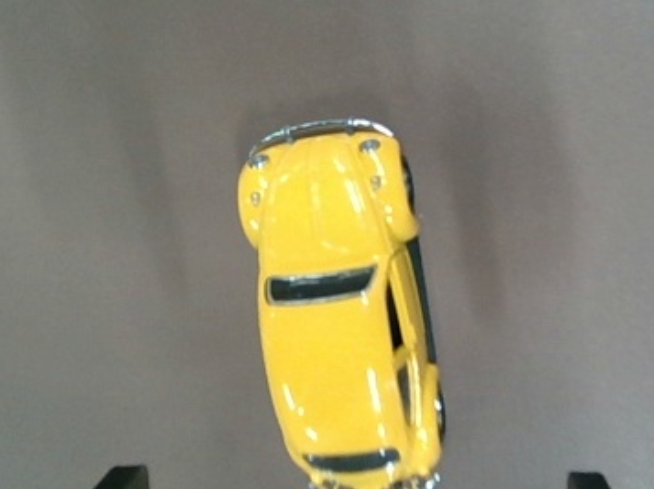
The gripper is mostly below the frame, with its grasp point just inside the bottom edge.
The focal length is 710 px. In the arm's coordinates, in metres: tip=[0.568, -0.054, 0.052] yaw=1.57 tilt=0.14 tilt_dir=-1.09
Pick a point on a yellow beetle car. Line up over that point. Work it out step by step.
Yellow beetle car: at (327, 189)
Spot straight below the gripper: (379, 441)
Error right in the picture ≈ -0.014 m
Error up in the picture ≈ 0.065 m
Picture right, in the arm's axes = (cos(yaw), sin(yaw)) = (cos(1.57), sin(1.57)) = (0.001, 1.000)
Picture up, in the arm's axes = (-sin(yaw), cos(yaw)) = (-1.000, 0.001)
Move = error right * picture right + error up * picture up = -0.014 * (0.001, 1.000) + 0.065 * (-1.000, 0.001) = (-0.065, -0.014) m
Target = tip + move = (0.568, -0.054) + (-0.065, -0.014) = (0.503, -0.068) m
Distance to move = sqrt((-0.065)^2 + (-0.014)^2) = 0.066 m
Lined up before moving (within 0.02 m)? 0.066 >= 0.02, so no
